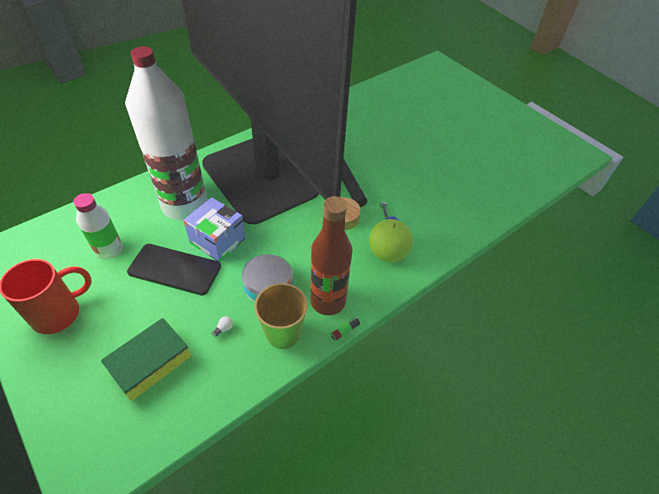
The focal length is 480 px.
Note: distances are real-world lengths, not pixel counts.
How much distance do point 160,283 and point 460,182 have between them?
62.2cm

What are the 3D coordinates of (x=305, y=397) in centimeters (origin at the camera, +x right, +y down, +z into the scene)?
(-8.5, 52.3, 165.3)

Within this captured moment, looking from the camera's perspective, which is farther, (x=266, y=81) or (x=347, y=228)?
(x=347, y=228)

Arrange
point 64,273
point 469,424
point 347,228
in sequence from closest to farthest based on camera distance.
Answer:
point 64,273 < point 347,228 < point 469,424

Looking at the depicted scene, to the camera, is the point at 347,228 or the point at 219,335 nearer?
the point at 219,335

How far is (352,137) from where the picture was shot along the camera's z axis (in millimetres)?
1066

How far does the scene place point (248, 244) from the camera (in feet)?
2.83

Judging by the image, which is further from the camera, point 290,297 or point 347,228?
point 347,228

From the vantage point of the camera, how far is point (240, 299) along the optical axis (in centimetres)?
79.1

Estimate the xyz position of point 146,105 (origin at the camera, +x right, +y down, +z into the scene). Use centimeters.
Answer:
(-27.2, -20.9, 70.5)

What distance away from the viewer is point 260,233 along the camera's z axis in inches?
34.70

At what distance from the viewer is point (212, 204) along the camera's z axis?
835mm

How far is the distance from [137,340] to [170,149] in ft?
0.99

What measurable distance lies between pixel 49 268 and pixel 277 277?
0.34 meters

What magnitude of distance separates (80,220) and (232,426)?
40.5cm

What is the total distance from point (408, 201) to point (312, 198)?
191 millimetres

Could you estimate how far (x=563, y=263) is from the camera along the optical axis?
2073mm

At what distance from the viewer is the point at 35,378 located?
0.69 meters

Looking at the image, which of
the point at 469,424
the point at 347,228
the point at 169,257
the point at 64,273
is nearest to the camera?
the point at 64,273

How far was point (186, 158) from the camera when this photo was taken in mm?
797

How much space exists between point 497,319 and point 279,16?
1.57 m

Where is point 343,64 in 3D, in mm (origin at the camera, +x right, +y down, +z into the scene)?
(16, -208, 543)

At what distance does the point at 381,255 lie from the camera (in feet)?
2.68
